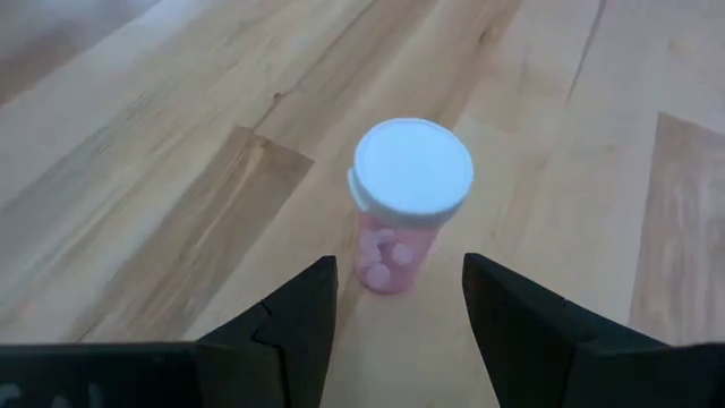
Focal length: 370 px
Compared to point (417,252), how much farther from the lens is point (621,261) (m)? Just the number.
0.042
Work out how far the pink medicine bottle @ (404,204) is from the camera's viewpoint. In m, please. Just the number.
0.077
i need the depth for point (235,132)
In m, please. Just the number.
0.158
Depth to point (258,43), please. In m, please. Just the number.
0.189
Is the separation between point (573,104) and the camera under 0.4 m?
yep
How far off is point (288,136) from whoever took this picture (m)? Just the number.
0.159
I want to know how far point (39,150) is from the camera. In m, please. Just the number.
0.146
